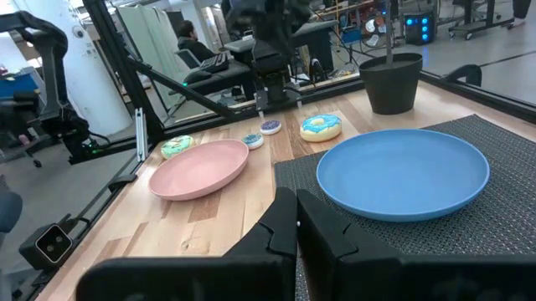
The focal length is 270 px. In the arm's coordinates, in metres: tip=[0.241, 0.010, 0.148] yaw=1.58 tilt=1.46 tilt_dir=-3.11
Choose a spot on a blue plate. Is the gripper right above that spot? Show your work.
Blue plate: pixel (399, 175)
Spot straight below the gripper: below the picture
Gap right in the picture ~ 0.131 m
Gap up in the picture ~ 0.221 m
Picture right, in the arm's axes = (cos(yaw), sin(yaw)) = (cos(1.58), sin(1.58)) = (-0.009, 1.000)
Picture up, in the arm's axes = (-sin(yaw), cos(yaw)) = (-1.000, -0.009)
Move = gap right * picture right + gap up * picture up = 0.131 * (-0.009, 1.000) + 0.221 * (-1.000, -0.009) = (-0.222, 0.129) m
Target = tip + move = (0.241, 0.010) + (-0.222, 0.129) = (0.019, 0.139) m
Length of the move = sqrt((-0.222)**2 + 0.129**2) = 0.257 m
Lined up (within 0.02 m)? 0.257 >= 0.02, so no
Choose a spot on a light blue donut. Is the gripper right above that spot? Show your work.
Light blue donut: pixel (332, 120)
Spot straight below the gripper: below the picture
Gap right in the picture ~ 0.082 m
Gap up in the picture ~ 0.412 m
Picture right, in the arm's axes = (cos(yaw), sin(yaw)) = (cos(1.58), sin(1.58)) = (-0.009, 1.000)
Picture up, in the arm's axes = (-sin(yaw), cos(yaw)) = (-1.000, -0.009)
Move = gap right * picture right + gap up * picture up = 0.082 * (-0.009, 1.000) + 0.412 * (-1.000, -0.009) = (-0.413, 0.078) m
Target = tip + move = (0.241, 0.010) + (-0.413, 0.078) = (-0.172, 0.088) m
Length of the move = sqrt((-0.413)**2 + 0.078**2) = 0.420 m
Lined up (within 0.02 m)? 0.420 >= 0.02, so no
